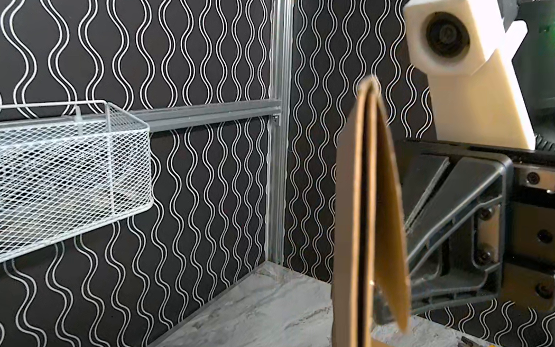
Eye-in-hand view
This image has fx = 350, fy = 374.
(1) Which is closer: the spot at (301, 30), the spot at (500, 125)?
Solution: spot at (500, 125)
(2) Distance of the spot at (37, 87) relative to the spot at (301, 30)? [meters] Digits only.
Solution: 0.535
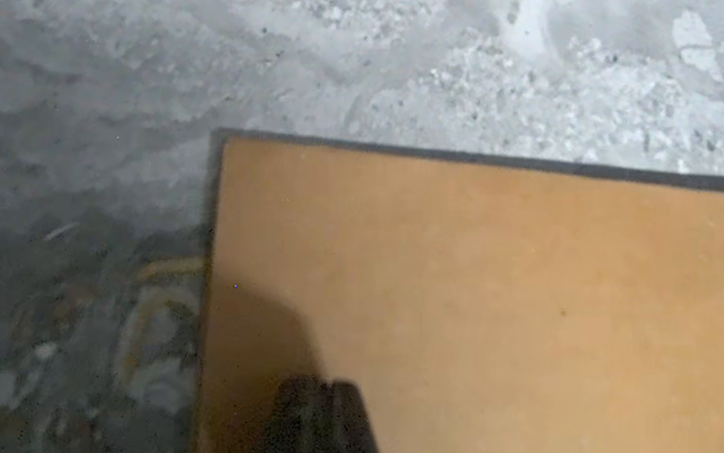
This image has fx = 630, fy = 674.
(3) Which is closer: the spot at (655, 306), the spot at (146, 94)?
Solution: spot at (146, 94)
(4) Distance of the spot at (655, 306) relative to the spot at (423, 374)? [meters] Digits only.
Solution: 0.047
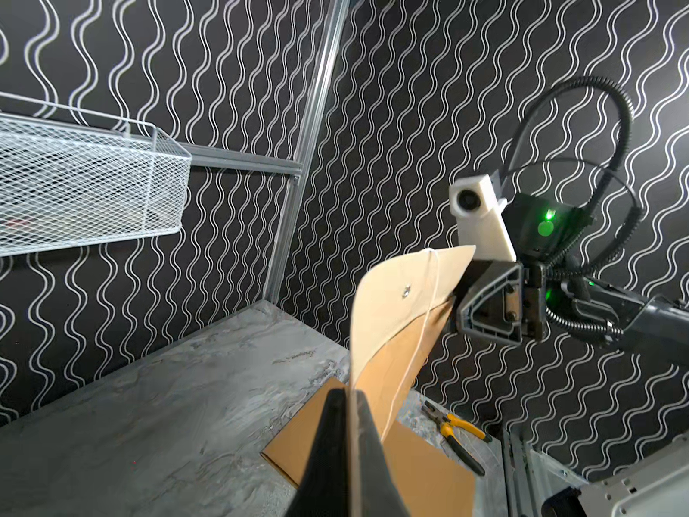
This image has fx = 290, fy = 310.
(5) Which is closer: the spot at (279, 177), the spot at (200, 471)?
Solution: spot at (200, 471)
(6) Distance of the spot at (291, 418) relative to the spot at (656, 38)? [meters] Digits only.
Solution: 0.912
